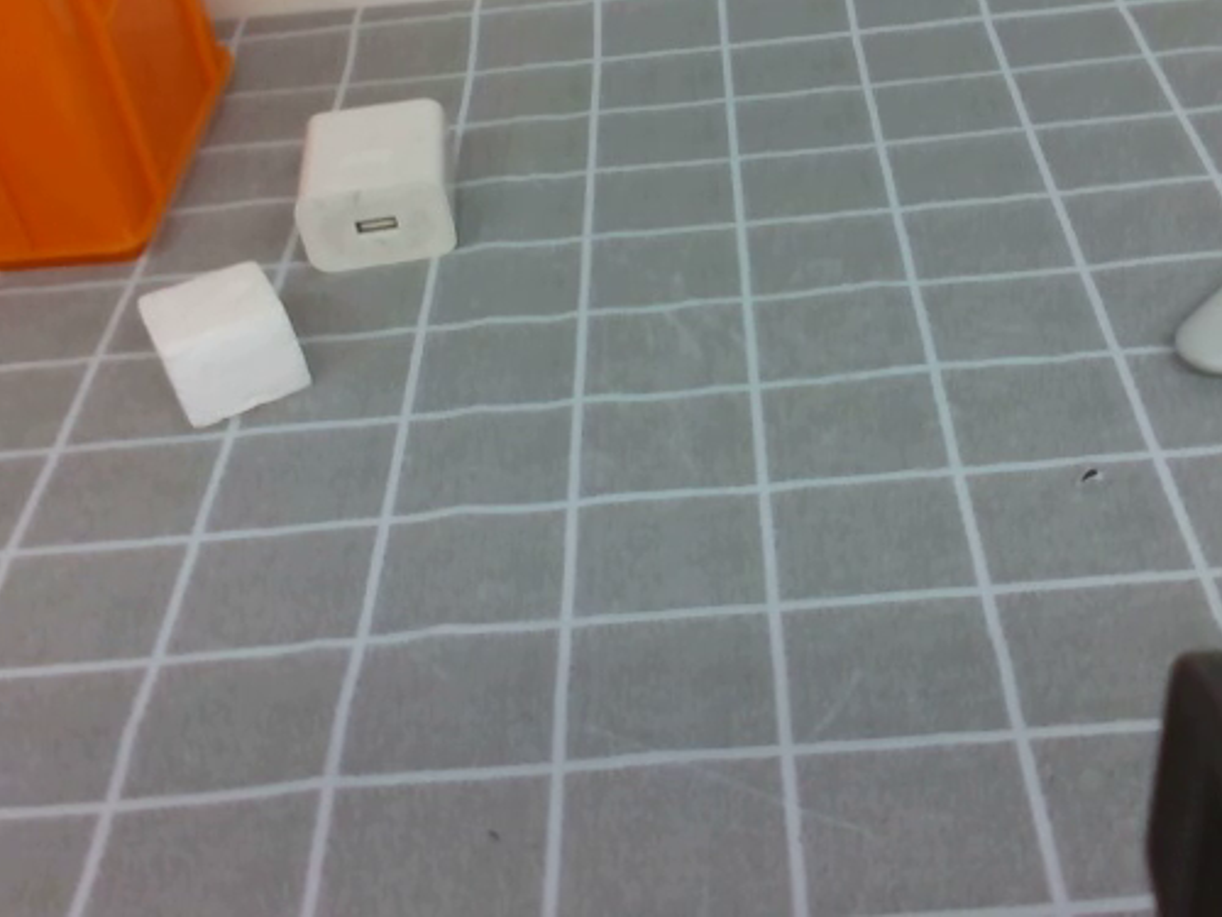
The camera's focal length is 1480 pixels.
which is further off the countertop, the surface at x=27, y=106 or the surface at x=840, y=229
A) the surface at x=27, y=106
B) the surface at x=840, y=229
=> A
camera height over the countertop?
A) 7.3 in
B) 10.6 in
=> B
